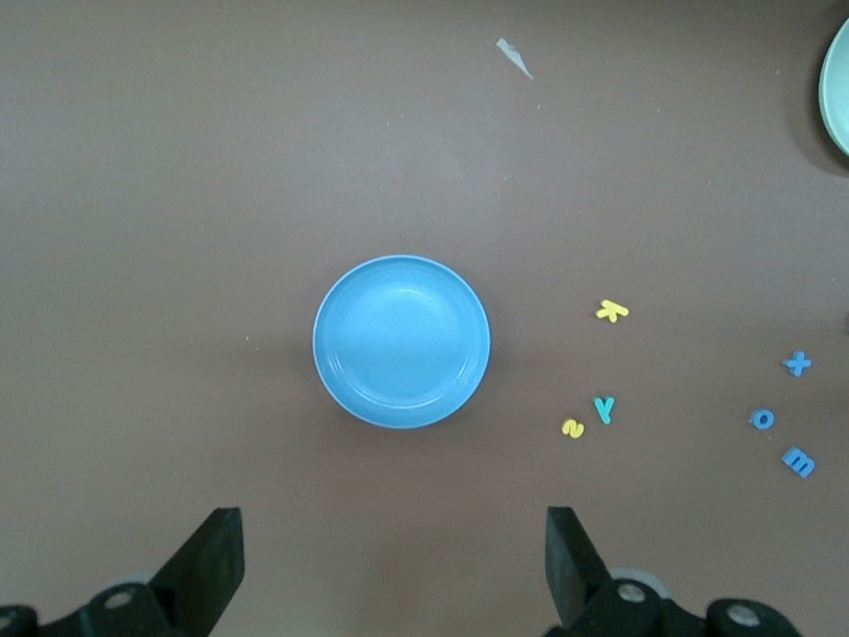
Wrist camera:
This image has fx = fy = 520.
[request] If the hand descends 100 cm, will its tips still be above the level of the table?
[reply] Nope
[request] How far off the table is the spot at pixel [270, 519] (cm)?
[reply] 0.0 cm
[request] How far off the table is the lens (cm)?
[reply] 59.1 cm
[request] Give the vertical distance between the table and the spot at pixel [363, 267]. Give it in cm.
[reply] 2.3 cm
